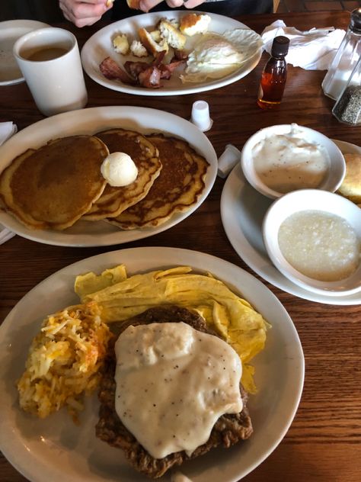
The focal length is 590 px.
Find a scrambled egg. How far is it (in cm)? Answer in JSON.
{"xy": [184, 295], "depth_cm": 64.0}
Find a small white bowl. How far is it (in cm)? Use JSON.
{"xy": [308, 137], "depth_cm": 75.4}
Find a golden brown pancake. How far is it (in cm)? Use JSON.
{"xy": [167, 185], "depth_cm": 72.8}
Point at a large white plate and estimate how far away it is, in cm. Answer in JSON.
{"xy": [148, 23], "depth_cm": 93.1}
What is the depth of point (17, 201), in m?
0.706
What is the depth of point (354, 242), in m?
0.665
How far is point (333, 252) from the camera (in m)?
0.657
